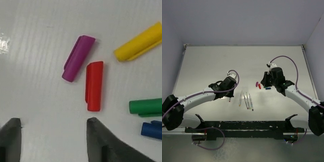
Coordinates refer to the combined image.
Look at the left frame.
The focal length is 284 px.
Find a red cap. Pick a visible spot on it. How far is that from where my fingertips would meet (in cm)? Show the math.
Where the fingertips would meet: pixel (53, 123), depth: about 15.0 cm
Red cap: pixel (94, 86), depth: about 23.6 cm
Ahead = object depth - fingertip depth = 23.6 - 15.0 = 8.6 cm
Right of the fingertips: about 3.3 cm
Down from the fingertips: about -2.2 cm
Distance = sqrt(ahead^2 + right^2 + down^2) = sqrt(8.6^2 + 3.3^2 + (-2.2)^2) = 9.5 cm
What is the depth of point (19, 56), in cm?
26.4
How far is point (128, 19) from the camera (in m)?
0.23
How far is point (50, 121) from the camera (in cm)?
25.6
